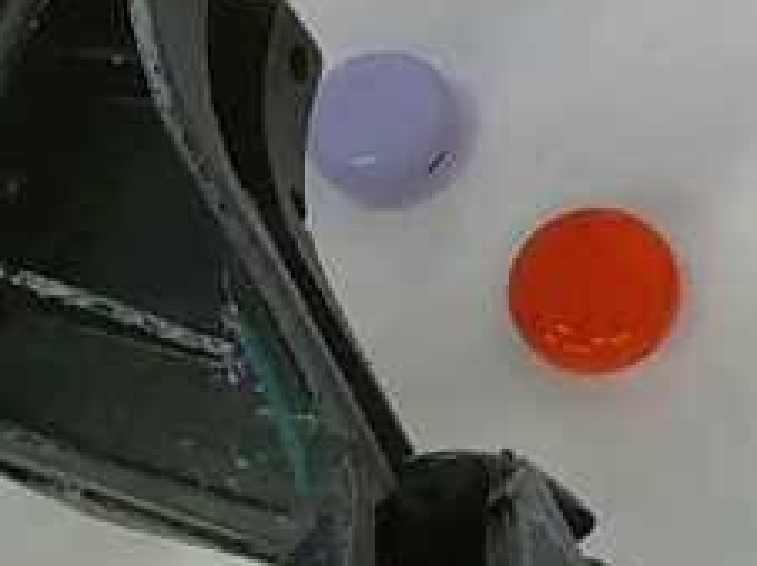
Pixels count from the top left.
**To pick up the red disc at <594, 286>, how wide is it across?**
Roughly 1.9 inches.

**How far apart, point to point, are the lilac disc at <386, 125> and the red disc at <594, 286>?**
Roughly 3.5 inches.

